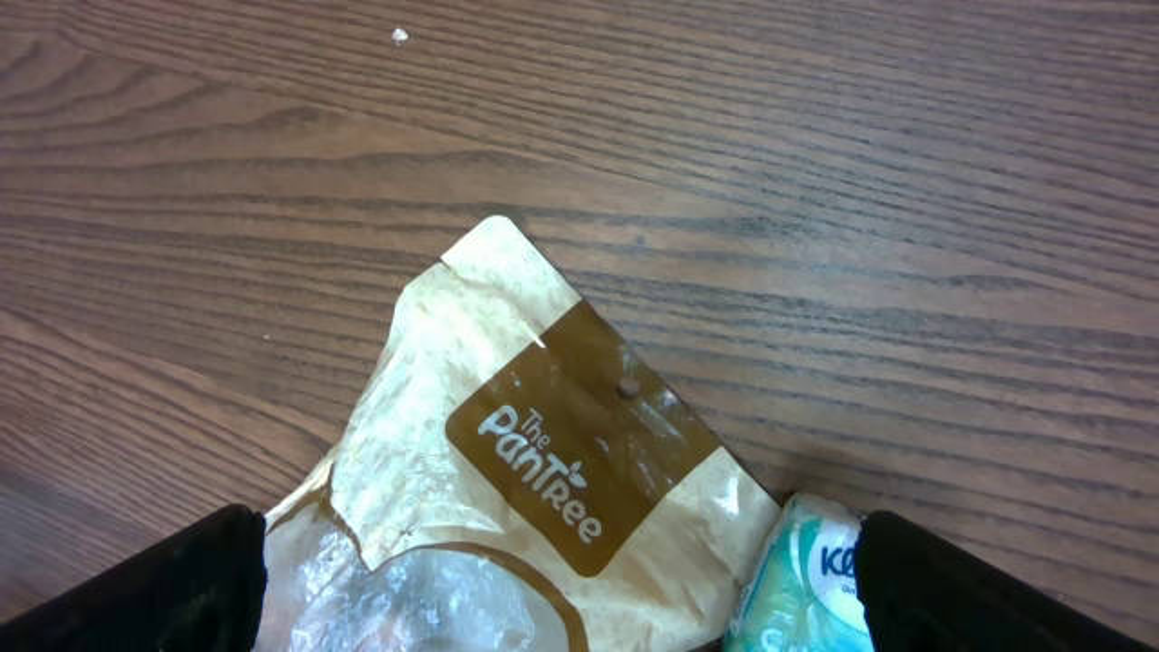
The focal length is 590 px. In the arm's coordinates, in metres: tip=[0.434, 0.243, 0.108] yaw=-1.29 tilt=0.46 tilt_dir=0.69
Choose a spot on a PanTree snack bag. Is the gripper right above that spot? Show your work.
PanTree snack bag: at (529, 513)
Going straight down, the gripper lands at: (636, 422)
Error right in the image ≈ -0.031 m
Error up in the image ≈ -0.027 m
Image right, in the arm's axes = (cos(yaw), sin(yaw)) = (cos(-1.29), sin(-1.29)) = (0.277, -0.961)
Image up, in the arm's axes = (-sin(yaw), cos(yaw)) = (0.961, 0.277)
Move = error right · image right + error up · image up = -0.031 · (0.277, -0.961) + (-0.027) · (0.961, 0.277) = (-0.035, 0.022) m
New position = tip + move = (0.434, 0.243) + (-0.035, 0.022) = (0.399, 0.265) m
Length of the move = √((-0.035)² + 0.022²) = 0.041 m
Lined up (within 0.02 m)? 0.041 ≥ 0.02, so no
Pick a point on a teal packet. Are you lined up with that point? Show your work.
Teal packet: at (799, 614)
Going straight down, the gripper lands at: (636, 422)
Error right in the image ≈ 0.051 m
Error up in the image ≈ -0.052 m
Image right, in the arm's axes = (cos(yaw), sin(yaw)) = (cos(-1.29), sin(-1.29)) = (0.277, -0.961)
Image up, in the arm's axes = (-sin(yaw), cos(yaw)) = (0.961, 0.277)
Move = error right · image right + error up · image up = 0.051 · (0.277, -0.961) + (-0.052) · (0.961, 0.277) = (-0.036, -0.063) m
New position = tip + move = (0.434, 0.243) + (-0.036, -0.063) = (0.398, 0.180) m
Length of the move = √((-0.036)² + (-0.063)²) = 0.073 m
Lined up (within 0.02 m)? 0.073 ≥ 0.02, so no
